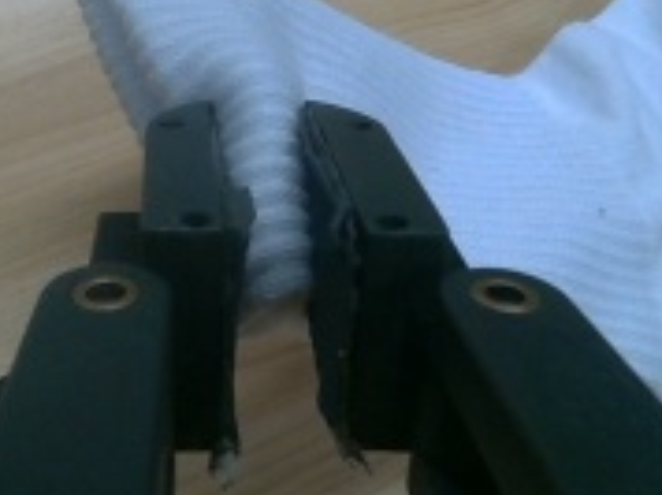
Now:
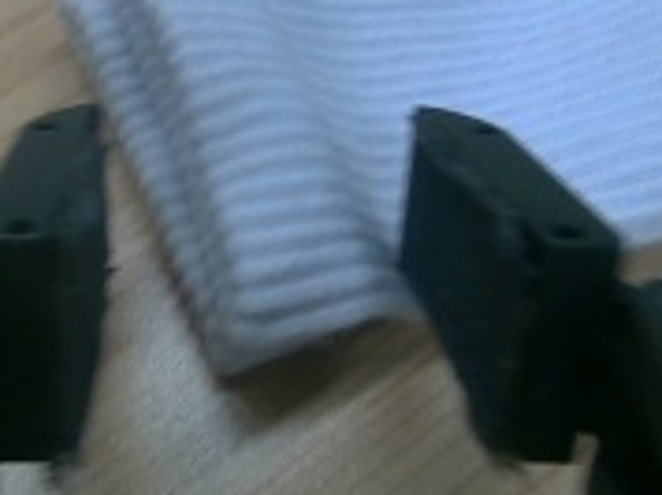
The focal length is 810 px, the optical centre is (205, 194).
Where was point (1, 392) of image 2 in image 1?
on the gripper
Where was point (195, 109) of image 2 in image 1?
moved
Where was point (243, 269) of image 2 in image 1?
moved
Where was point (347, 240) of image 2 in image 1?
moved
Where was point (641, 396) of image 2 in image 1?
on the gripper
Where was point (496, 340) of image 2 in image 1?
on the gripper
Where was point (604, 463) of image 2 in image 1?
on the gripper
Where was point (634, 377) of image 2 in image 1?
on the gripper
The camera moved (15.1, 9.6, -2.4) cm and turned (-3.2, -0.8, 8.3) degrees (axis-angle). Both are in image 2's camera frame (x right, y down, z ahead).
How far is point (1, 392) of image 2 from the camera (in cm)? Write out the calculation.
In image 1: it moves with the camera, so can't triangulate
Depth ≈ 7.6 cm
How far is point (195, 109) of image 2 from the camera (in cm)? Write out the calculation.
In image 1: it moved, so can't triangulate
Depth ≈ 10.5 cm
